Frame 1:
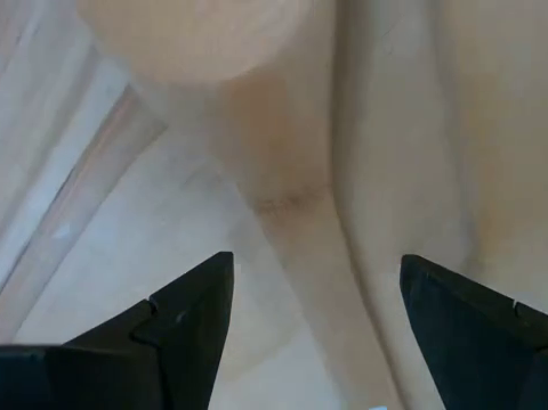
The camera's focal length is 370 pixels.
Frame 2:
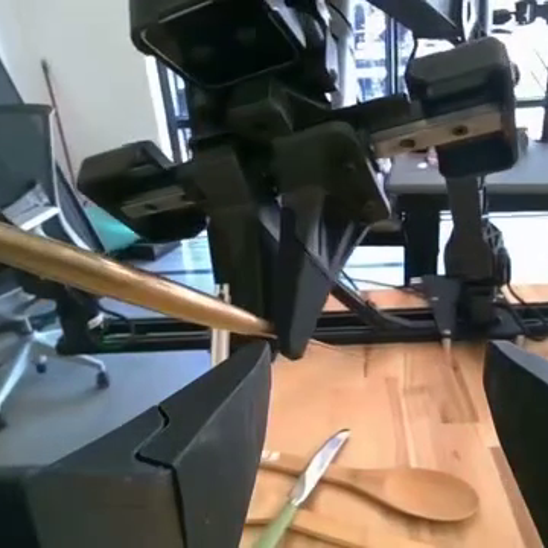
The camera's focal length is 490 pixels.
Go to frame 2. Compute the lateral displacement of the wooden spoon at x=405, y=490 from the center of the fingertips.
0.057 meters to the right
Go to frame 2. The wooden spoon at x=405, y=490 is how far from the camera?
0.481 meters
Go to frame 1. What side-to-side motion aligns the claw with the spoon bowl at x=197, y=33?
0.029 meters to the left
